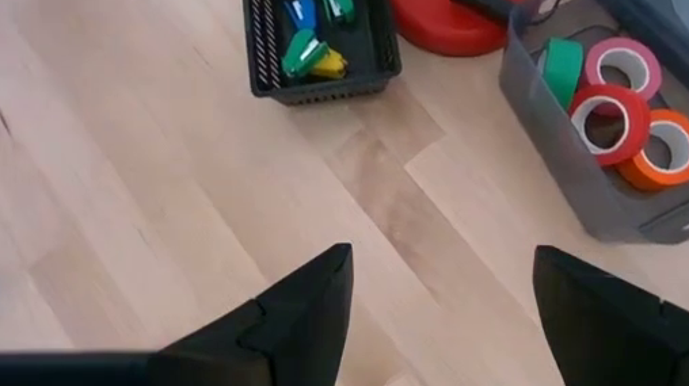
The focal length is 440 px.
Query: Is more or less of the tape found on the photo's right half than on its left half?
Result: More.
Query: A card covers exactly one half of the image, right or left. Which half must it be if the tape is hidden?
Result: Right.
